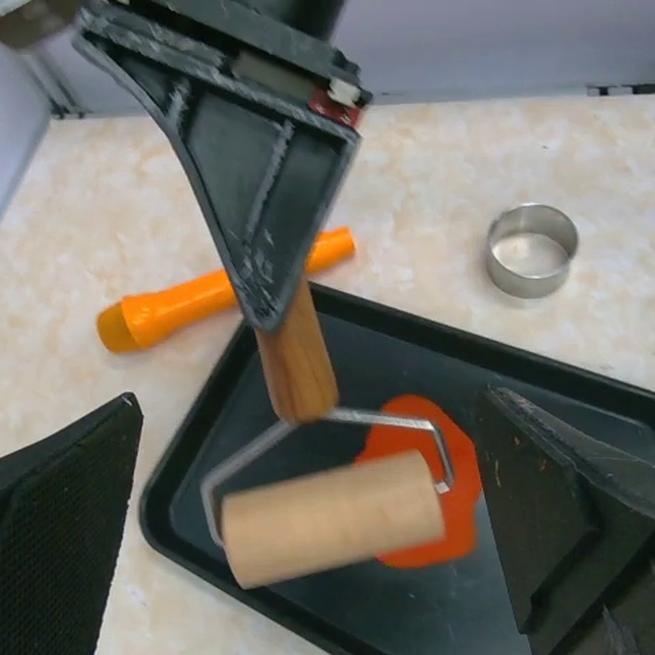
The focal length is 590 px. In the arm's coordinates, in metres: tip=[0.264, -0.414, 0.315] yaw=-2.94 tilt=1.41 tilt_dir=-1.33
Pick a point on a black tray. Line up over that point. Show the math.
Black tray: pixel (367, 607)
Spot straight below the gripper: (387, 518)
Error right in the picture ≈ -0.040 m
Error up in the picture ≈ -0.019 m
Picture right, in the arm's axes = (cos(yaw), sin(yaw)) = (cos(-2.94), sin(-2.94)) = (-0.980, -0.200)
Picture up, in the arm's axes = (-sin(yaw), cos(yaw)) = (0.200, -0.980)
Move = error right × picture right + error up × picture up = -0.040 × (-0.980, -0.200) + (-0.019) × (0.200, -0.980) = (0.035, 0.027) m
New position = tip + move = (0.264, -0.414) + (0.035, 0.027) = (0.299, -0.387) m
Distance to move = √(0.035² + 0.027²) = 0.044 m
Lined up before the move (within 0.02 m)? 0.044 ≥ 0.02, so no
